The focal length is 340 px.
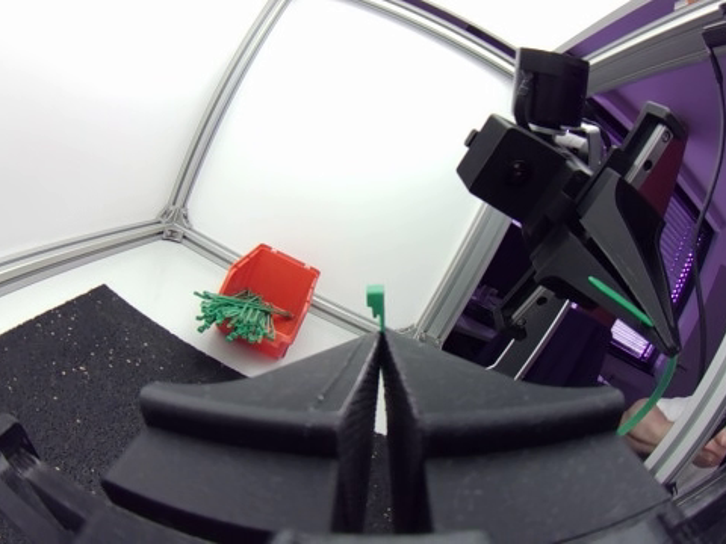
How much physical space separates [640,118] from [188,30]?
0.71m

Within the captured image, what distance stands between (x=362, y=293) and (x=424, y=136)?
40.9cm

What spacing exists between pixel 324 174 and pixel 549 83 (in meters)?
0.64

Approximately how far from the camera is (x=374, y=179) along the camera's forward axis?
0.78 meters

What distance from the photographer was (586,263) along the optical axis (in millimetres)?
131

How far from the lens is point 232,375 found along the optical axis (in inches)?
18.07

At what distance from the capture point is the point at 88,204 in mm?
481

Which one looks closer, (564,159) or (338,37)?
(564,159)

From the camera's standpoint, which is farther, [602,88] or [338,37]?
[338,37]

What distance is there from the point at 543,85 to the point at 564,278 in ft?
0.49

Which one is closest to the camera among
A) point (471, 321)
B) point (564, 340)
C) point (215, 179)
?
point (215, 179)

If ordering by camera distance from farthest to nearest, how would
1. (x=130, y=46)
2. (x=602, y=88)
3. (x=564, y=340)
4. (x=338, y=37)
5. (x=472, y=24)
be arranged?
(x=564, y=340)
(x=338, y=37)
(x=472, y=24)
(x=602, y=88)
(x=130, y=46)

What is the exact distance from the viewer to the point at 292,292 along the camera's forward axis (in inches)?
28.27

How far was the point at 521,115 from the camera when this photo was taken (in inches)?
8.91

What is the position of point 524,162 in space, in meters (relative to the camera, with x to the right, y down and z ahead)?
(0.083, -0.056, 0.158)

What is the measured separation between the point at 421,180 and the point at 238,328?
54.1cm

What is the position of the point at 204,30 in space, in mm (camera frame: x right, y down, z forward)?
(-335, -484, 522)

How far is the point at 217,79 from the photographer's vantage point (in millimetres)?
682

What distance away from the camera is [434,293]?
0.83m

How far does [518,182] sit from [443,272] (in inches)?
26.68

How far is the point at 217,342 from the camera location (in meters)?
0.53

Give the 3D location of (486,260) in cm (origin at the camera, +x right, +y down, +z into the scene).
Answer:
(29.5, -2.5, 78.7)

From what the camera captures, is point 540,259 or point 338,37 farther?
point 338,37
